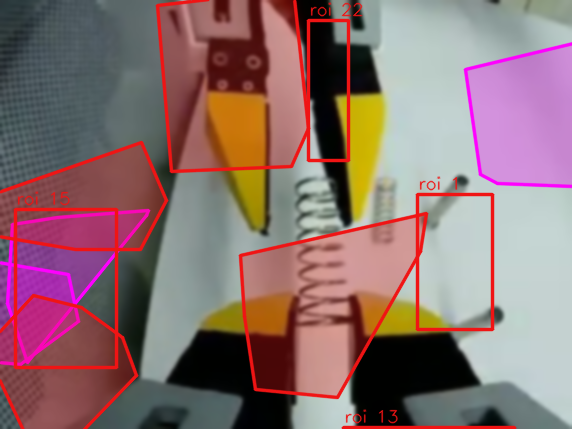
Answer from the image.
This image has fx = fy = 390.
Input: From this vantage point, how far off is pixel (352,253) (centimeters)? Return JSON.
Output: {"estimate_cm": 27.5}
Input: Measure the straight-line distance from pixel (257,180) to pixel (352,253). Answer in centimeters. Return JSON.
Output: {"estimate_cm": 15.4}
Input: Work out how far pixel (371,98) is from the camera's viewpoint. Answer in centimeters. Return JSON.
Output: {"estimate_cm": 14.6}
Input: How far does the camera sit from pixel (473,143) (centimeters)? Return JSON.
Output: {"estimate_cm": 34.2}
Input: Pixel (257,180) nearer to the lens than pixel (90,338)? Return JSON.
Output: {"estimate": true}
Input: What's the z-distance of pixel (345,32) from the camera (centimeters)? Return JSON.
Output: {"estimate_cm": 14.3}
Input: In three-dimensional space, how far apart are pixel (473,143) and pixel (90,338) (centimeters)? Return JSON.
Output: {"estimate_cm": 36.3}
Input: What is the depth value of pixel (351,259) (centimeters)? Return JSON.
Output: {"estimate_cm": 27.3}
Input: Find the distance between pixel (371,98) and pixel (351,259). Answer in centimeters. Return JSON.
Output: {"estimate_cm": 14.9}
